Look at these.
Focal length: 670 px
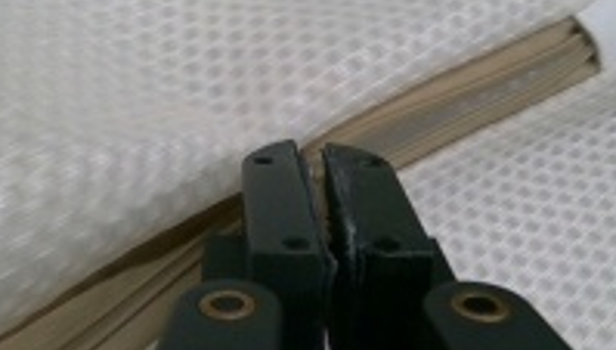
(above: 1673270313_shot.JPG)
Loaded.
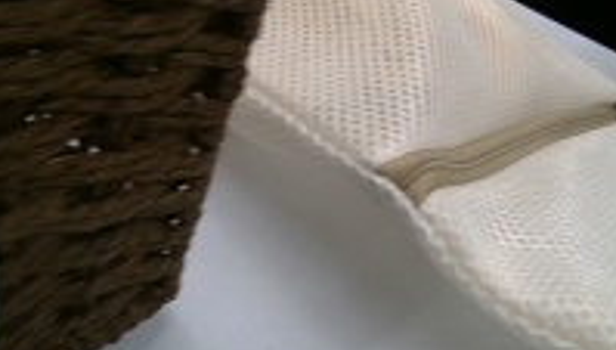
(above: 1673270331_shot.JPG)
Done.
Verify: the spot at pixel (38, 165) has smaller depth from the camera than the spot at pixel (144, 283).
Yes

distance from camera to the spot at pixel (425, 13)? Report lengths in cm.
27.0 cm

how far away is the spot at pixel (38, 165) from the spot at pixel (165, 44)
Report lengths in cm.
3.1 cm

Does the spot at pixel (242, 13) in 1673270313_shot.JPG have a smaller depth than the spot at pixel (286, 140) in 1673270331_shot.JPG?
Yes

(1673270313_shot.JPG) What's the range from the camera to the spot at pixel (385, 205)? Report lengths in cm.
8.9 cm

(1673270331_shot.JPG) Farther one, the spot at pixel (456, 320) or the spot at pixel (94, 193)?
The spot at pixel (456, 320)

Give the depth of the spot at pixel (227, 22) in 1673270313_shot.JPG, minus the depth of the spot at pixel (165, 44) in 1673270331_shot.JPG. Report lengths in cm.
2.3 cm

